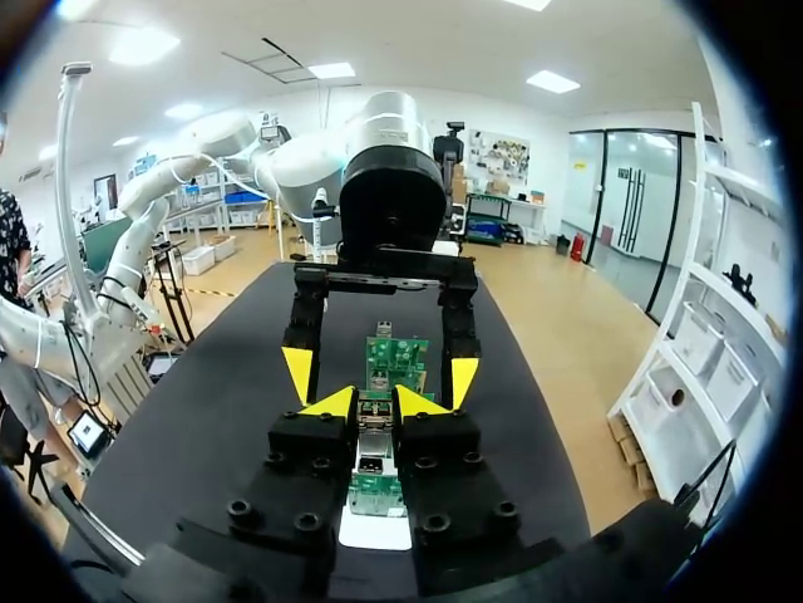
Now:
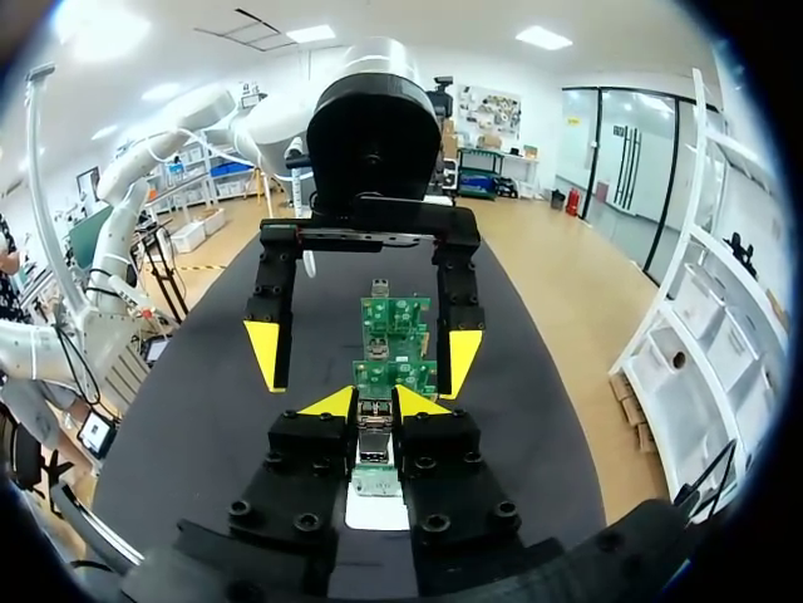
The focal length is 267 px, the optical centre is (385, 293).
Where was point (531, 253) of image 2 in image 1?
[534, 299]
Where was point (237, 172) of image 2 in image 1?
[251, 202]
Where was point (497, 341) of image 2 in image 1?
[491, 380]
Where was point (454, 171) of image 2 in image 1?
[462, 216]
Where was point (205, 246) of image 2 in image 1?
[213, 271]
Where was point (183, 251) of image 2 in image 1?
[191, 273]
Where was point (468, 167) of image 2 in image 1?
[476, 213]
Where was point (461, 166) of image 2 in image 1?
[469, 211]
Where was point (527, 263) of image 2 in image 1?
[530, 309]
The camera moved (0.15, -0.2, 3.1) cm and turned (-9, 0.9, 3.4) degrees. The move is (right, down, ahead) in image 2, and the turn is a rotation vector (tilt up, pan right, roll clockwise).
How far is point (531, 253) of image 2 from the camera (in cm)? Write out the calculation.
In image 1: (534, 299)
Lens distortion: too large to triangulate
Depth ≈ 225.9 cm
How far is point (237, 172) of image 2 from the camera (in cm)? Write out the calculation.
In image 1: (251, 202)
Lens distortion: too large to triangulate
Depth ≈ 384.5 cm
